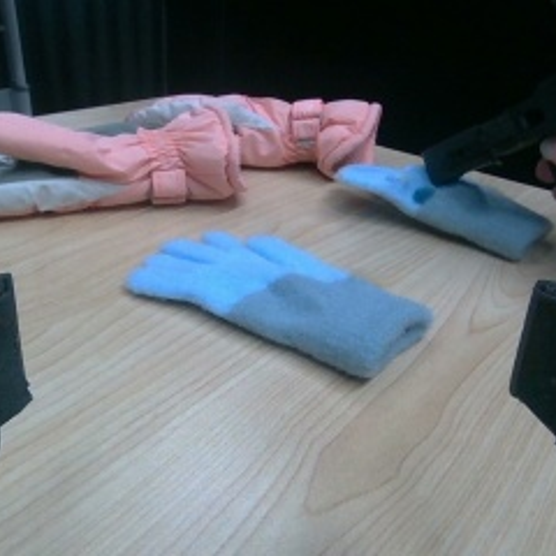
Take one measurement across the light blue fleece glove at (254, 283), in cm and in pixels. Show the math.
Real size ≈ 13.2 cm
Edges: (159, 248), (413, 343)
Apparent size = sqrt((413 - 159)^2 + (343 - 248)^2) = 271 px
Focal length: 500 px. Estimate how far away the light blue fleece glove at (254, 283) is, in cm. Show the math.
Depth = focal length * real size / apparent size = 500 * 13.2 / 271 = 24.4 cm
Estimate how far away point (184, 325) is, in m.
0.223
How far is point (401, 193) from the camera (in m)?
0.320
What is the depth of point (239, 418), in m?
0.177
